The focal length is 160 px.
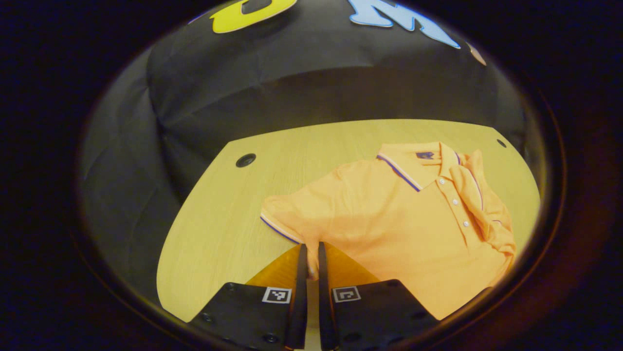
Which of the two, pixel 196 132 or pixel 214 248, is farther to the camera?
pixel 196 132

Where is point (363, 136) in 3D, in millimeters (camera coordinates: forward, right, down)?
(374, 134, -124)

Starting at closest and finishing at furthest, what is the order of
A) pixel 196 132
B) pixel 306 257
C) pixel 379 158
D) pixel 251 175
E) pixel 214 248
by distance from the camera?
pixel 306 257, pixel 214 248, pixel 379 158, pixel 251 175, pixel 196 132

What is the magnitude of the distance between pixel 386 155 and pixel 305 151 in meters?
0.185

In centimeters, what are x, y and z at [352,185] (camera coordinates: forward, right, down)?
(22.1, 6.0, 1.1)

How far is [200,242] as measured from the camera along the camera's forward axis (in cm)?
21.5

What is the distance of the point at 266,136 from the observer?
0.475 m

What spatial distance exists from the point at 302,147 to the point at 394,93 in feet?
1.124

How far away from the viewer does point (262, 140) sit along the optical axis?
46.1cm

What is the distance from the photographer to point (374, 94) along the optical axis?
14.50 inches

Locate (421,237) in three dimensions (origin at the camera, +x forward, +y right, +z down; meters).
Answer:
(0.141, 0.133, 0.080)

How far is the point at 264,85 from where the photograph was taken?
0.374 m

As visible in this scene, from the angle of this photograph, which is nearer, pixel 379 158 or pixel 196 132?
pixel 379 158

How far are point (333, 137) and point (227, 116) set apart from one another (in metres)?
0.391

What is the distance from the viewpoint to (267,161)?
14.34 inches

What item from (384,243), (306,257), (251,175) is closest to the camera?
(306,257)

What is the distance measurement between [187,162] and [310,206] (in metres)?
0.796

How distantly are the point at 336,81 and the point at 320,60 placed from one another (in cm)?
8.5

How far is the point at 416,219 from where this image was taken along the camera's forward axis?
0.532 ft

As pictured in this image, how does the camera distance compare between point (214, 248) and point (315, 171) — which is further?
point (315, 171)

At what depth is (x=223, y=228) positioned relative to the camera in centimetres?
23.4

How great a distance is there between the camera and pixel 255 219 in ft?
0.787

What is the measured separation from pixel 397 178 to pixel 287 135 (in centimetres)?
34.1
